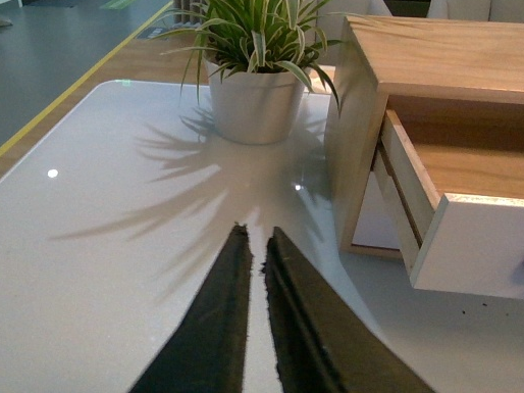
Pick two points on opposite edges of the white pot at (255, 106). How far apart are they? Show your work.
Real span ~ 14.1 cm
Edge pixels: (211, 99), (297, 113)
Apparent span = sqrt((297 - 211)**2 + (113 - 99)**2) = 87 px
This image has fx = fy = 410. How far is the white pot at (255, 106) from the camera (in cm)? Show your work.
Depth = focal length * real span / apparent span = 410 * 14.1 / 87 = 66.4 cm
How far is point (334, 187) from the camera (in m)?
0.534
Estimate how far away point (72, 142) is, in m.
0.678
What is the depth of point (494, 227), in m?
0.236
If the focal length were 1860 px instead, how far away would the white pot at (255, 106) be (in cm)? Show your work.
Depth = focal length * real span / apparent span = 1860 * 14.1 / 87 = 301.4 cm
